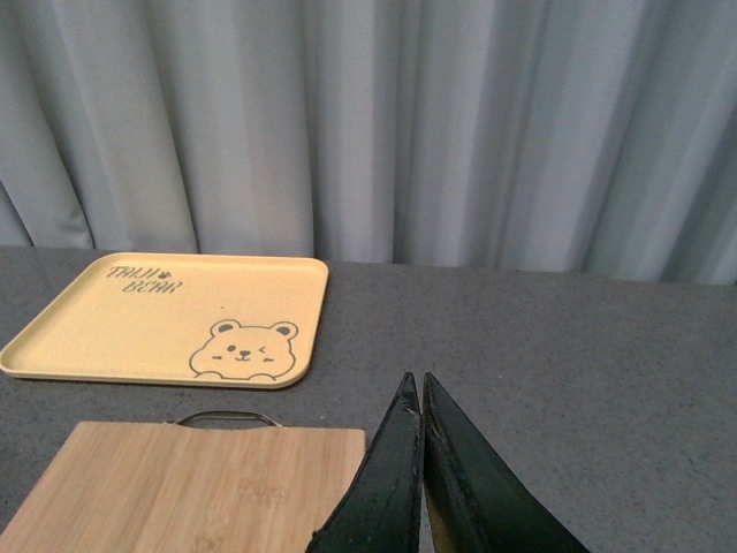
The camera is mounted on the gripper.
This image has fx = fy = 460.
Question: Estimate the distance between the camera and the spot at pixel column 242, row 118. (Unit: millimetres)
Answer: 510

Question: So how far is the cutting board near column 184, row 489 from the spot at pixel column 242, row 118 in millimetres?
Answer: 379

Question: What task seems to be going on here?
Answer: No clear task is under way, though the gripper may be about to work with the tray or the board.

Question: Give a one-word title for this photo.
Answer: Tabletop

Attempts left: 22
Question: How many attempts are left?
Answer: 22 attempts

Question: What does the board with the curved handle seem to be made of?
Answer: It seems to be made of light-coloured wood or bamboo.

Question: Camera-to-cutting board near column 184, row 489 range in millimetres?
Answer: 326

